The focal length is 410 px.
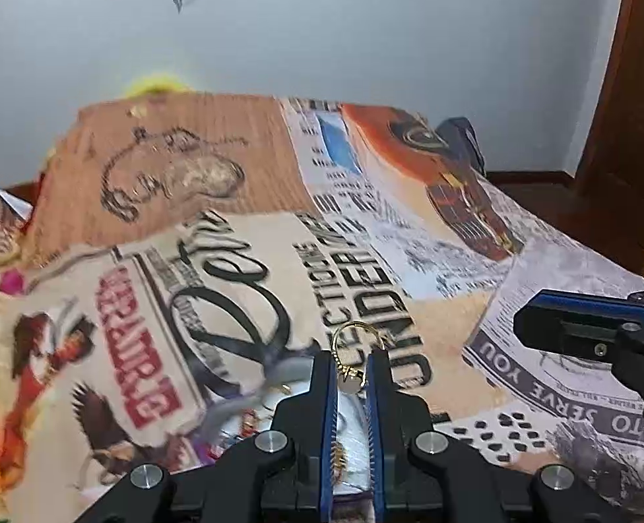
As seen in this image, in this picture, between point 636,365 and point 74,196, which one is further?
point 74,196

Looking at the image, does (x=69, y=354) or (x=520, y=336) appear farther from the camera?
(x=69, y=354)

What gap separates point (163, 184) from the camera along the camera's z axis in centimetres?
56.9

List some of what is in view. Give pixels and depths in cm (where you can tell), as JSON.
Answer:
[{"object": "gold ring", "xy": [356, 333]}, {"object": "bedspread", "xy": [549, 258], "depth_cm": 45.1}]

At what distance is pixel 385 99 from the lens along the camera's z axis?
152.9 centimetres

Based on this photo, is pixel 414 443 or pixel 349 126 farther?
pixel 349 126

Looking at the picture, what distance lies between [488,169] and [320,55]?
3.455 ft

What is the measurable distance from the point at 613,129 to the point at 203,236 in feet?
7.01

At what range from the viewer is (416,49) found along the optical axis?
4.651ft

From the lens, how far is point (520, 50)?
4.955ft

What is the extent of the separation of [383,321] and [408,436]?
0.769 feet

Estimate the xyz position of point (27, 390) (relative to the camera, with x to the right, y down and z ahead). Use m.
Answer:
(-0.264, 0.112, 0.276)

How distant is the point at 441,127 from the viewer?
162.4cm

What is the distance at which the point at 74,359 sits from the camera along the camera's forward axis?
0.28 m

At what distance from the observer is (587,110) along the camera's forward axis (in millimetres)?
1771

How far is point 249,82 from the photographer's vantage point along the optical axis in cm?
134.6

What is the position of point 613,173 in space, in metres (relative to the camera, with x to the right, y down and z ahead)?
(1.512, -0.468, 1.679)

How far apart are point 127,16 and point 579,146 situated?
2.27m
